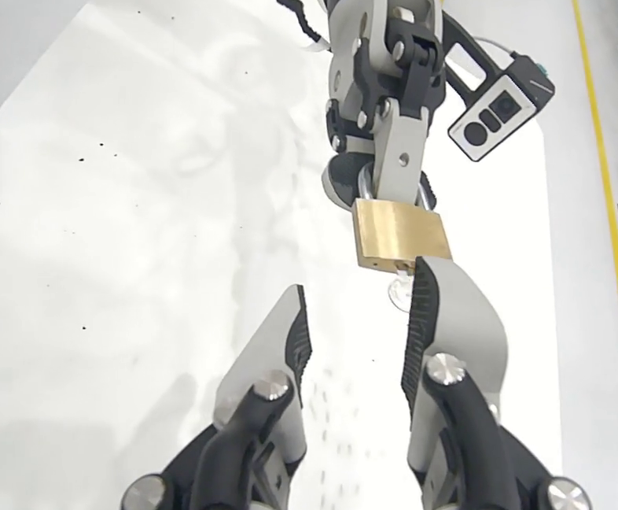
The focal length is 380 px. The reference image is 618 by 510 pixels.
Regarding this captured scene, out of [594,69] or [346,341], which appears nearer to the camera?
[346,341]

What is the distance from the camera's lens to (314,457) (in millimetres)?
274

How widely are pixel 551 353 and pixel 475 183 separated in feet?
0.758

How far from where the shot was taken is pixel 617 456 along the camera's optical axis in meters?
1.367

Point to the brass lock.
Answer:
[400,235]

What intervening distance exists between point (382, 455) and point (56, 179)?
0.339 metres

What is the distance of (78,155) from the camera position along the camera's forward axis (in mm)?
313

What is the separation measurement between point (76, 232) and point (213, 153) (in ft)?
0.438

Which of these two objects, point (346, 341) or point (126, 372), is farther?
point (346, 341)

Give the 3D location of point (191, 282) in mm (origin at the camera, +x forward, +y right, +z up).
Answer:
(302, -91, -22)

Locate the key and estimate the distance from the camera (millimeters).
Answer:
(400, 290), 362 millimeters

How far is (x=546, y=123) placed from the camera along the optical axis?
2.198 metres

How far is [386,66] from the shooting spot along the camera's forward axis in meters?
0.199

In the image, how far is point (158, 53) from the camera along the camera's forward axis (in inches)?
14.94

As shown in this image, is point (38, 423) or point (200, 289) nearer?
point (38, 423)

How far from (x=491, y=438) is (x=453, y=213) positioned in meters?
0.402

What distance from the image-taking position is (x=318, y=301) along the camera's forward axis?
12.97 inches

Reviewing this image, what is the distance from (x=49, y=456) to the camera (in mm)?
227

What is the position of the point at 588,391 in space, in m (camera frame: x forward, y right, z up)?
(1.454, 1.228, -0.590)
